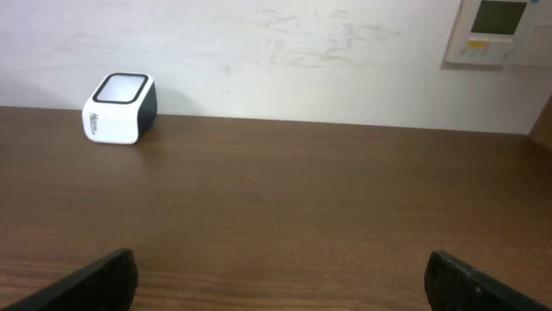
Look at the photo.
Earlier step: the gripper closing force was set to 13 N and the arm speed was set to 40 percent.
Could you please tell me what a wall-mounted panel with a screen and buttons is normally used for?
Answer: It is normally used to control or monitor household equipment, such as heating or an intercom.
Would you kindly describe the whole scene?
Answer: A dark brown wooden surface sits against a pale, scuffed wall. A small white device with a dark-edged face stands near the wall on the left, and a light-coloured panel is mounted at the upper right. Two dark gripper fingers are visible at the lower corners.
What distance separates the spot @ (120,108) from the camera? (Unit: centimetres)
Answer: 48.3 cm
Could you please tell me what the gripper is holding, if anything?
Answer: Nothing; it is empty.
Tell me if the point at (57,158) is beyond 57 cm from the camera. Yes or no?
Answer: no
Depth reading at the point at (422,259)? (Unit: centimetres)
Answer: 32.1 cm
Give me the depth of the point at (454,201). (Unit: centimetres)
Answer: 41.7 cm
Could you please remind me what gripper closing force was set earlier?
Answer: 13 N
